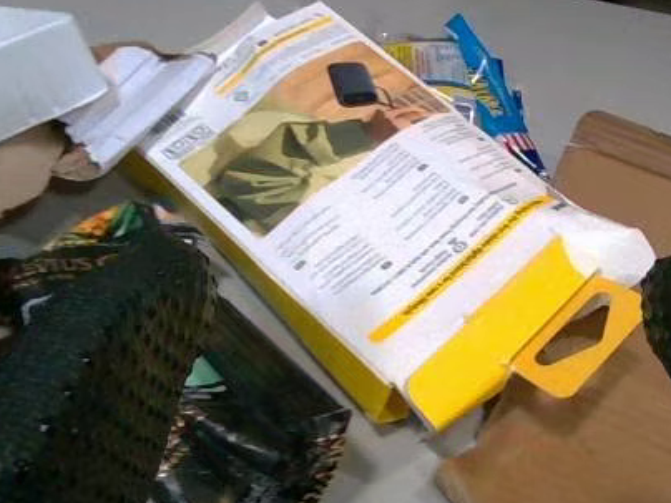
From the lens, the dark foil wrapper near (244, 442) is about 16.8 centimeters away.
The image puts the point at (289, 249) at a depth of 21.9 centimeters.
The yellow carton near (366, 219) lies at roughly 22.2 centimeters from the camera.
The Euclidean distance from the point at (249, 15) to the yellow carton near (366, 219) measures 14.6 centimeters.
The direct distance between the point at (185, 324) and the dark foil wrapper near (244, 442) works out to 8.7 centimeters.
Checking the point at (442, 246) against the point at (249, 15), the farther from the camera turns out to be the point at (249, 15).
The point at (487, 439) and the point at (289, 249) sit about 8.4 centimeters from each other.
